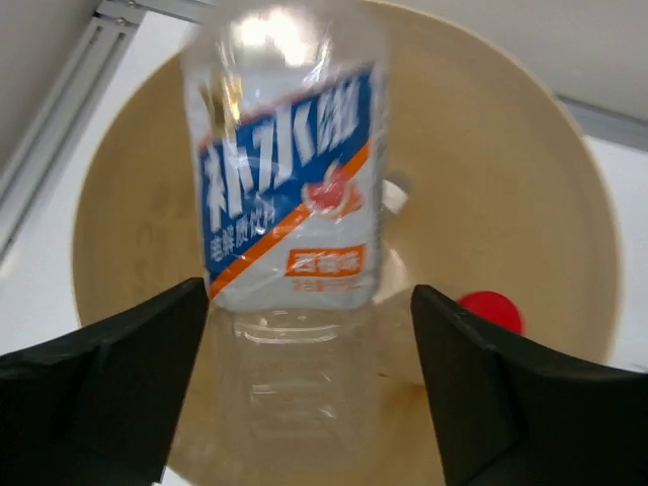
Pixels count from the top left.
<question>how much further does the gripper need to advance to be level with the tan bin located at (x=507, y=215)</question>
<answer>Along the gripper's pointing direction, the tan bin lies ahead of the fingertips by 8.5 centimeters.</answer>
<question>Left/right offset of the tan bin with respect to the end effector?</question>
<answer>The horizontal offset in the image from the tool tip to the tan bin is 11.6 centimeters right.</answer>
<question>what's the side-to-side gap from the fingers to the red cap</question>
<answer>In the left-right direction, the red cap is displaced from the claw by 8.1 centimeters right.</answer>
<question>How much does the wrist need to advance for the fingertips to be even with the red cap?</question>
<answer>Depth-wise, along the approach, the red cap lies in front of the fingers by 1.1 centimeters.</answer>
